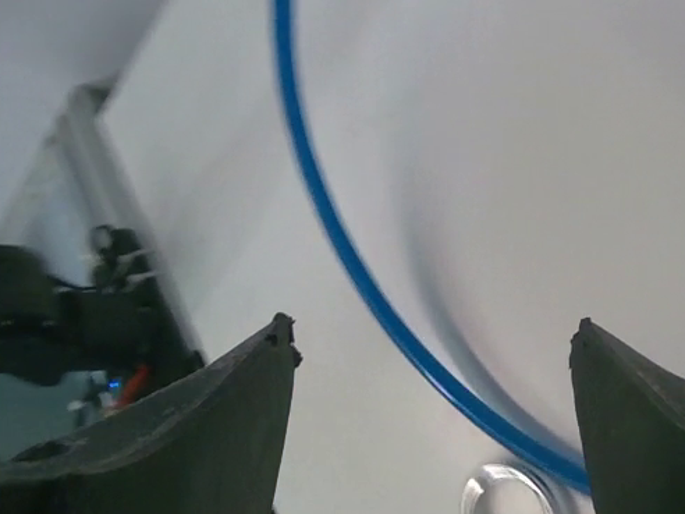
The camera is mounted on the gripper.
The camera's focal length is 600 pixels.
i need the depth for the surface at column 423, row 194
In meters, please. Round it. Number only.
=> 0.36
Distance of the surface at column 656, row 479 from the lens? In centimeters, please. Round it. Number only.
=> 8
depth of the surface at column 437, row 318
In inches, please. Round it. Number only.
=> 14
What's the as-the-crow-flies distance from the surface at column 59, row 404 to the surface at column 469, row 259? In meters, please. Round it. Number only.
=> 0.47
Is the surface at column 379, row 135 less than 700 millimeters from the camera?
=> Yep.
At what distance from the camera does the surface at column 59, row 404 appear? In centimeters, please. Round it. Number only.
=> 63
